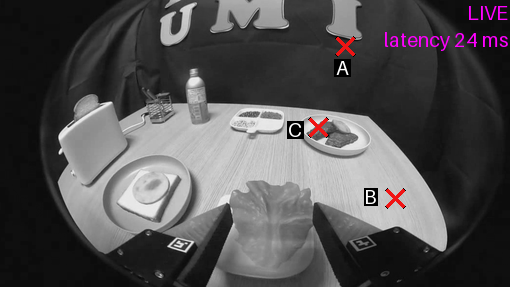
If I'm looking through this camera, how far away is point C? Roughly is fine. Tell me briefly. Somewhere near 17 inches.
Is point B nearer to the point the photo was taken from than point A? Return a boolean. true
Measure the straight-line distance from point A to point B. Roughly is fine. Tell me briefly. approx 26 inches
